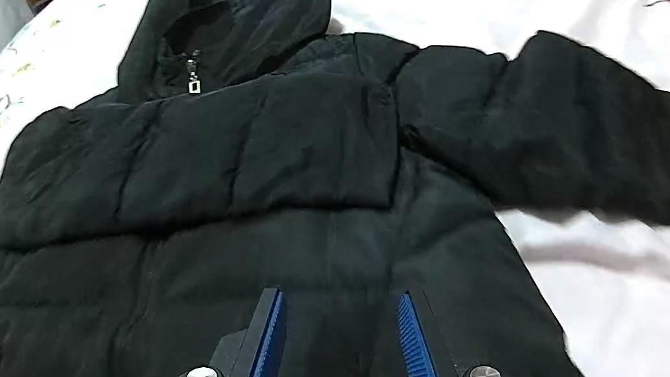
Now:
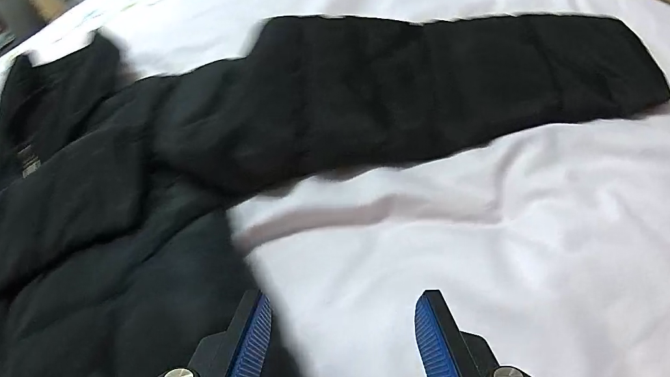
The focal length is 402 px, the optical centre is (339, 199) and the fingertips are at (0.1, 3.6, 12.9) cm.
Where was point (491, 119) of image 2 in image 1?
out of view
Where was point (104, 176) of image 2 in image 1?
[347, 134]
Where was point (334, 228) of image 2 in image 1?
[597, 267]
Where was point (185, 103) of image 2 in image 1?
[450, 85]
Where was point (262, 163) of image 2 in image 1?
[552, 184]
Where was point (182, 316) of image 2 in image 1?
[499, 334]
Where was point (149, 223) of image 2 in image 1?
[401, 205]
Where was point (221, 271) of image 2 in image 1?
[525, 291]
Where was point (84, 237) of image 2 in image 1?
[308, 198]
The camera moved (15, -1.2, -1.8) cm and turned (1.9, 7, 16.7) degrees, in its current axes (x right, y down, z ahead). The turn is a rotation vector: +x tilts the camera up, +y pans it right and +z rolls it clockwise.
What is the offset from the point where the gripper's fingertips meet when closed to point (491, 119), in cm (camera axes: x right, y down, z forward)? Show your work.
In image 1: out of view, so can't triangulate
Estimated depth ~ 25.4 cm
Right of the camera ~ 10.3 cm
Down from the camera ~ -5.4 cm
From the fingertips = (right, down, depth) - fingertips = (10.3, -5.4, 25.4) - (0.1, 3.6, 12.9) = (10.2, -9.0, 12.5) cm
Between the fingers? no
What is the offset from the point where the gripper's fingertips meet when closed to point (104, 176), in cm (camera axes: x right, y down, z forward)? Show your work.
In image 1: (347, 134)
Lens distortion: too large to triangulate
Estimated depth ~ 28.8 cm
Right of the camera ~ -19.3 cm
Down from the camera ~ -1.9 cm
From the fingertips = (right, down, depth) - fingertips = (-19.3, -1.9, 28.8) - (0.1, 3.6, 12.9) = (-19.4, -5.5, 15.9) cm
Between the fingers? no
